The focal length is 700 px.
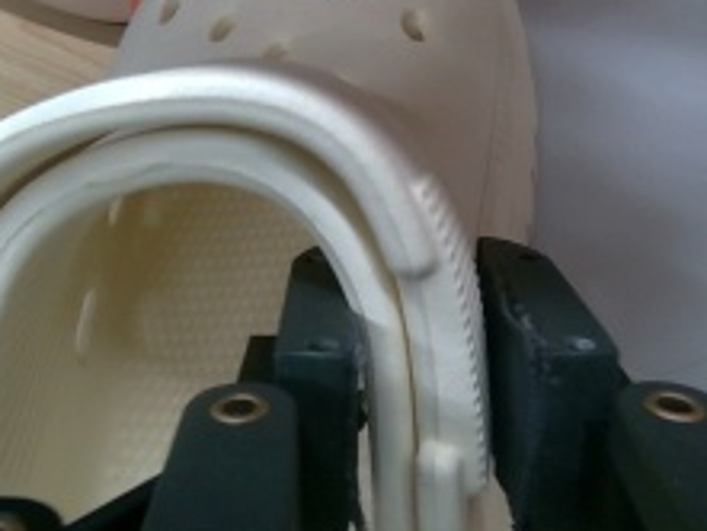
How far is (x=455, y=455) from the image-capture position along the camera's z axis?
0.256 ft

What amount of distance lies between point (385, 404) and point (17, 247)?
52mm

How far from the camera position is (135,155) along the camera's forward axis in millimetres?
82

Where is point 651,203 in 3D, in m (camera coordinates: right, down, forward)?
(0.075, -0.016, 0.174)

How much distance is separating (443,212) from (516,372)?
0.064 ft

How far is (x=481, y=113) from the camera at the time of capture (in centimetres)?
11.0

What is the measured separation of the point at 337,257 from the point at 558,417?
0.029 meters

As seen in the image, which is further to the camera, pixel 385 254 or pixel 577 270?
pixel 577 270

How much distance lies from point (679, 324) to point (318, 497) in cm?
11.3

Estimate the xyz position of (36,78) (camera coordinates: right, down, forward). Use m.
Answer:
(-0.126, -0.074, 0.275)

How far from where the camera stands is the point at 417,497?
0.261ft

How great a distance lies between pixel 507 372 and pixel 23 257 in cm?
6.4

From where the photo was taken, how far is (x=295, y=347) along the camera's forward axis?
0.075 metres

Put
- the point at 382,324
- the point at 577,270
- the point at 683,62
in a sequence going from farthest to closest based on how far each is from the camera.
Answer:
the point at 683,62 > the point at 577,270 > the point at 382,324

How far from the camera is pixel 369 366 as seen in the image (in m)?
0.079

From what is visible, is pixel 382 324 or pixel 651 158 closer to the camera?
pixel 382 324

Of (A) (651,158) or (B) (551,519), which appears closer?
(B) (551,519)

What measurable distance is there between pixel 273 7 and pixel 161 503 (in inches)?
3.48

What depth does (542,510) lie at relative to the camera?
7.5 cm

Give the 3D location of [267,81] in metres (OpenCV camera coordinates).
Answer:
(-0.009, -0.020, 0.076)

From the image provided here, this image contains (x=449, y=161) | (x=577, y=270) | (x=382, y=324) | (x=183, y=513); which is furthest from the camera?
(x=577, y=270)

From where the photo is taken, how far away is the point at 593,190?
180 millimetres

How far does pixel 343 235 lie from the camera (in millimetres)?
78
